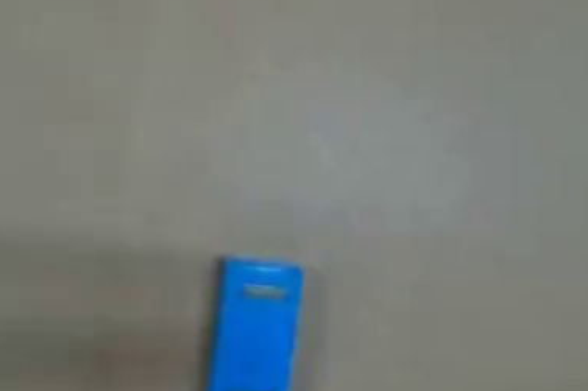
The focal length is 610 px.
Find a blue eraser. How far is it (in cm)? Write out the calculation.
Position in the image: (259, 292)
Edge pixels: (213, 337), (294, 347)
Apparent size = √((294 - 213)² + (347 - 337)²) = 82 px
Physical size ≈ 5.3 cm
Depth = focal length · physical size / apparent size = 610 · 5.3 / 82 = 39.4 cm
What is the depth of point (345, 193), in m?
0.429
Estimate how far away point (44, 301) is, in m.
0.426
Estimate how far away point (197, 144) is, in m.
0.427
